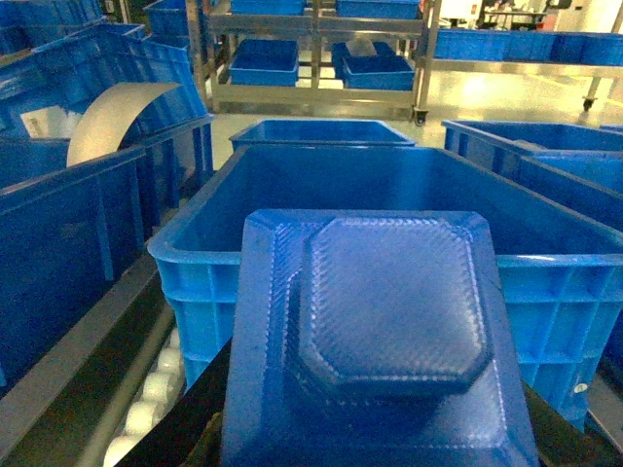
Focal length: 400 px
the open crate at (x=389, y=195) vs the curved pale sheet at (x=118, y=117), which is further away The open crate is the more distant one.
Along the viewing direction, how far away is the point at (x=90, y=129)? The camera is 0.551 metres from the point at (x=90, y=129).
Check whether the distance from the camera to the point at (x=291, y=305) is below 0.11 metres. Yep
Determine whether the point at (x=563, y=283) is positioned at a distance of less than 0.1 metres from the camera. Nope
So which is further, the point at (x=100, y=403) or the point at (x=158, y=147)? The point at (x=158, y=147) is the farther one.
Is the point at (x=479, y=152) located more distant from the camera compared to the point at (x=118, y=421)? Yep
